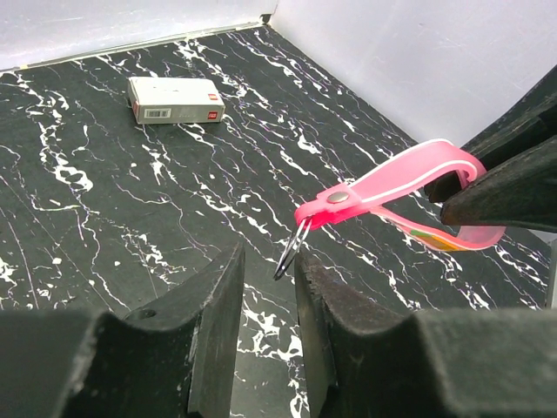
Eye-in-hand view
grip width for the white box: 6.0 cm
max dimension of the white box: 11.6 cm
